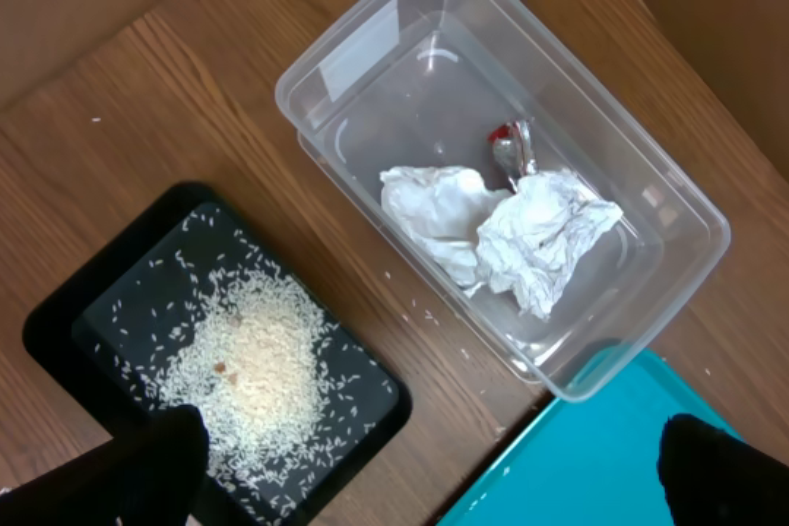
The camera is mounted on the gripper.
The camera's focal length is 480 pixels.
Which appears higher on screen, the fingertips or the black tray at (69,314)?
The black tray at (69,314)
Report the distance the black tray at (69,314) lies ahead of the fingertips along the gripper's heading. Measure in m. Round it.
Around 0.27 m
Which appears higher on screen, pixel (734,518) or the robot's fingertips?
The robot's fingertips
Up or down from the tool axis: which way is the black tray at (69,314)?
Down
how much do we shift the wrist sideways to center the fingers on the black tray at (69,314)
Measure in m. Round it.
Left 0.31 m
